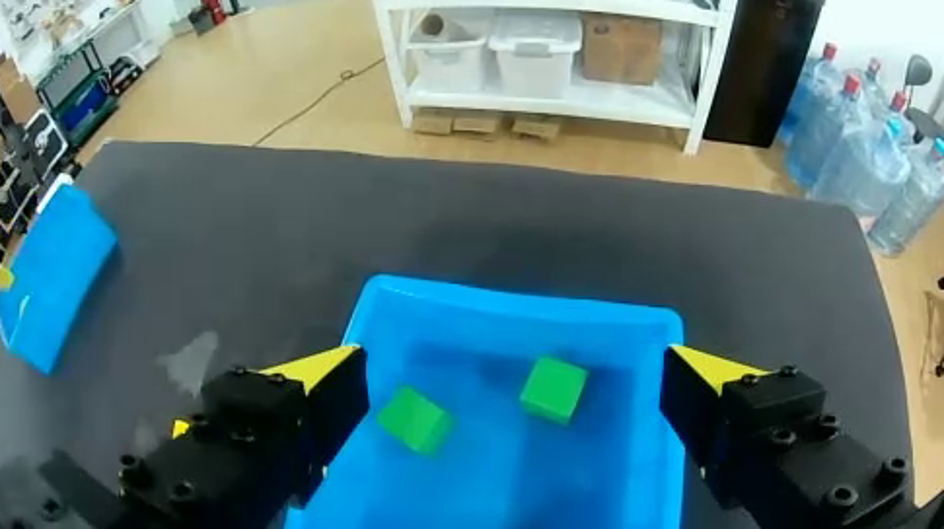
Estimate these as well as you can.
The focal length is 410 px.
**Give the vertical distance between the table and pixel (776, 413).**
7.2 in

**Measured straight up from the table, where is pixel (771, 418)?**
7.1 in

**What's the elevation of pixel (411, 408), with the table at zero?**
1.1 in

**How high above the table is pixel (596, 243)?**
0.0 in

